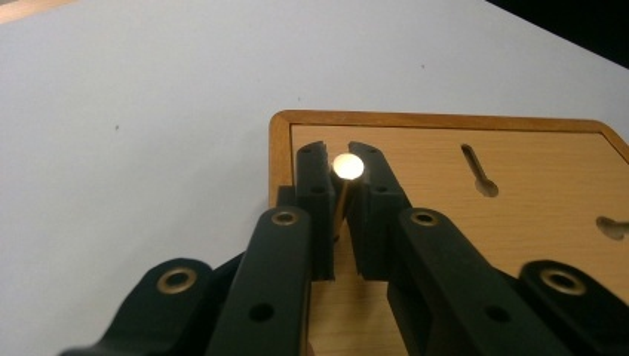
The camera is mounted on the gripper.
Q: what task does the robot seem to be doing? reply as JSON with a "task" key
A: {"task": "handling a thin round-headed pin over a wooden board with cutouts, likely inserting or removing it"}
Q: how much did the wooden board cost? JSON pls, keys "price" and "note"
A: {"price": null, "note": "can't tell the price from a photo"}
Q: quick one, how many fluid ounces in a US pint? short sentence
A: A US pint is 16 US fluid ounces.
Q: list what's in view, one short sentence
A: A dark two-fingered gripper, a thin pin with a bright round head, a wooden board with cutouts, and a pale table surface.
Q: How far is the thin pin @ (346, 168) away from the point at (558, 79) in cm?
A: 27.8cm
